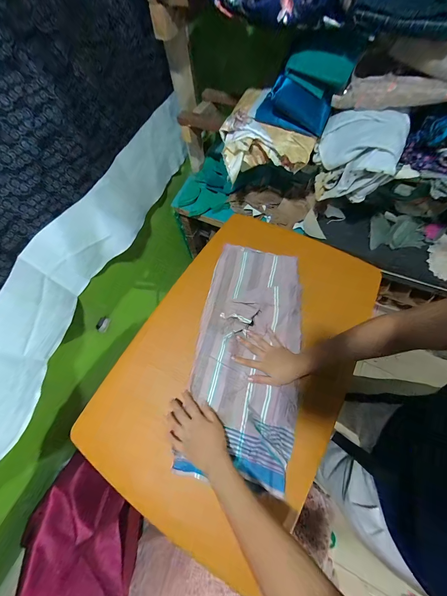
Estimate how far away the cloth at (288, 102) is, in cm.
55.9
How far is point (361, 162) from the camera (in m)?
0.527
